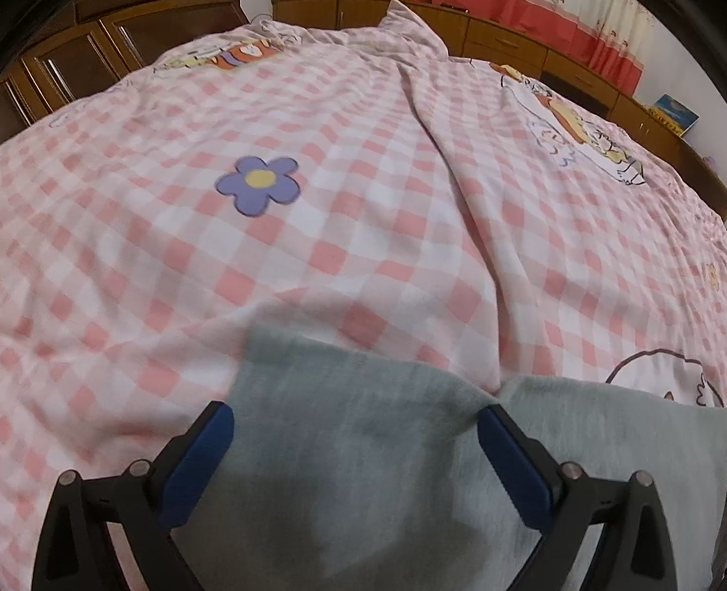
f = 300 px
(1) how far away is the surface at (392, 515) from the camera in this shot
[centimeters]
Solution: 10 cm.
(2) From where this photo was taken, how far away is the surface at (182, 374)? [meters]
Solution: 0.11 m.
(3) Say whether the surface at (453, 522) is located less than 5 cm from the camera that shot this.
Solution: No.
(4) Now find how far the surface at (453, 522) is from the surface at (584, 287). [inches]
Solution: 7 in.
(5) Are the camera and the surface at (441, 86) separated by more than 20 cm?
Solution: Yes.
